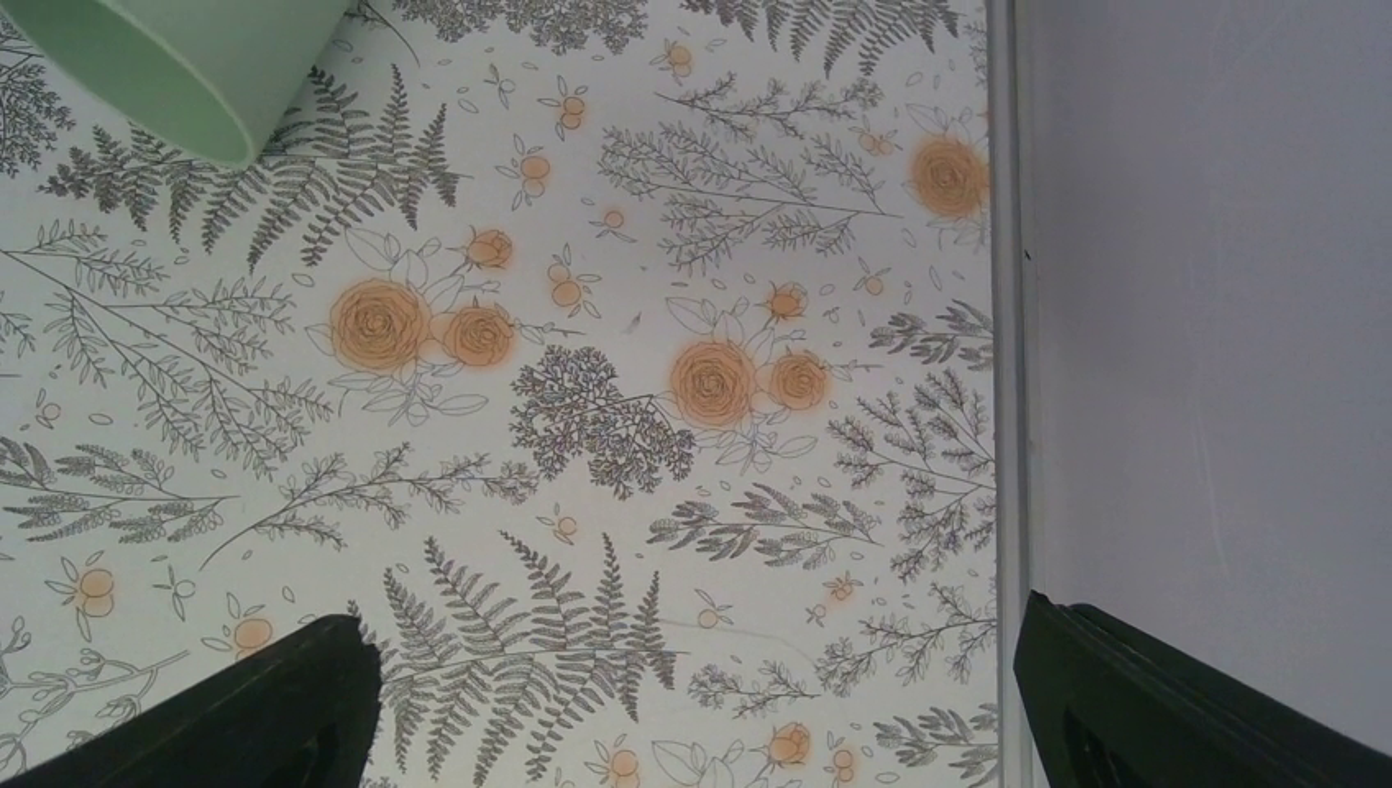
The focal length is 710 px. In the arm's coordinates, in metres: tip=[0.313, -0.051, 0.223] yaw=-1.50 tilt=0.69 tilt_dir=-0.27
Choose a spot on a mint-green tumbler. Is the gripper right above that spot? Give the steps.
Mint-green tumbler: pixel (196, 64)
Spot straight below the gripper: (585, 579)
Gap right in the image ≈ -0.138 m
Gap up in the image ≈ 0.167 m
Image right, in the arm's axes = (cos(yaw), sin(yaw)) = (cos(-1.50), sin(-1.50)) = (0.071, -0.997)
Image up, in the arm's axes = (-sin(yaw), cos(yaw)) = (0.997, 0.071)
Move = gap right × image right + gap up × image up = -0.138 × (0.071, -0.997) + 0.167 × (0.997, 0.071) = (0.157, 0.149) m
New position = tip + move = (0.313, -0.051) + (0.157, 0.149) = (0.470, 0.098) m
Length of the move = √(0.157² + 0.149²) = 0.216 m
Lined up (within 0.02 m)? 0.216 ≥ 0.02, so no
